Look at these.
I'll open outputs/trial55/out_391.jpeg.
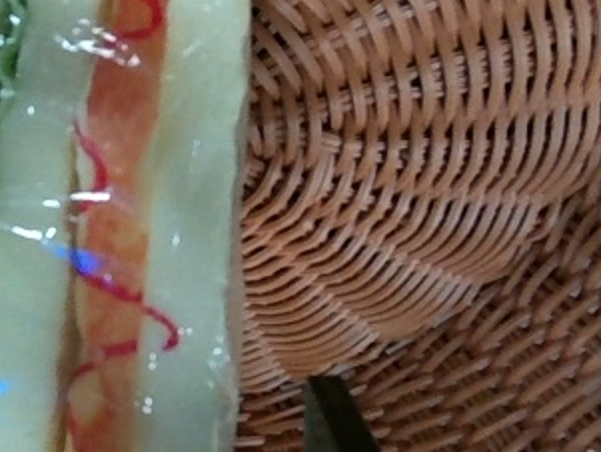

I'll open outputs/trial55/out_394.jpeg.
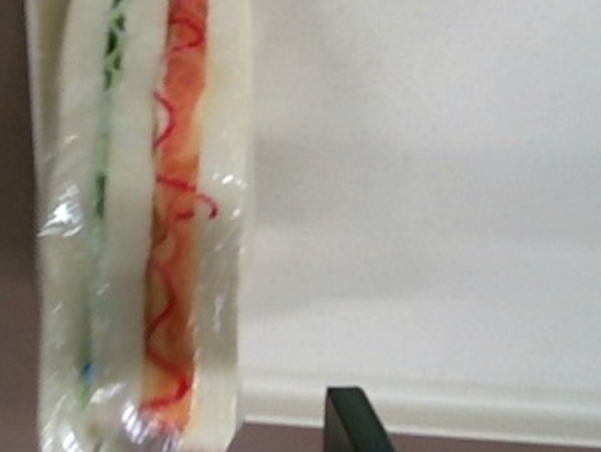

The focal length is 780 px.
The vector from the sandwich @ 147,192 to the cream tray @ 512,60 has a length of one hundred thirty-one millimetres.
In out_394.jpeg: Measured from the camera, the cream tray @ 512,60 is two hundred forty-nine millimetres away.
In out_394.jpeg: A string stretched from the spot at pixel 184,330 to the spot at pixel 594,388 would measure two hundred eight millimetres.
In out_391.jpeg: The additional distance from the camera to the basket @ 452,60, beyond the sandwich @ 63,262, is fifty-nine millimetres.
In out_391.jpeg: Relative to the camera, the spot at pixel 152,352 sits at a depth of one hundred fourteen millimetres.
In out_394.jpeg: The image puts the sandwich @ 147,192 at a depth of one hundred seventy-eight millimetres.
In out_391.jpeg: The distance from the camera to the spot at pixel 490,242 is two hundred eleven millimetres.
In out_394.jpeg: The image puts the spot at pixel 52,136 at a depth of one hundred eighty-four millimetres.
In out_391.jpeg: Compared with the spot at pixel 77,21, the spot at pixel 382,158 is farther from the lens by seventy-one millimetres.
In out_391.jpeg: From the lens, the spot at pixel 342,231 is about two hundred millimetres away.
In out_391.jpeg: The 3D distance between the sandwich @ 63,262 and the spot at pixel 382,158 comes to ninety-three millimetres.
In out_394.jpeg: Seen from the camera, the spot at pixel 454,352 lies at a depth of three hundred seventeen millimetres.
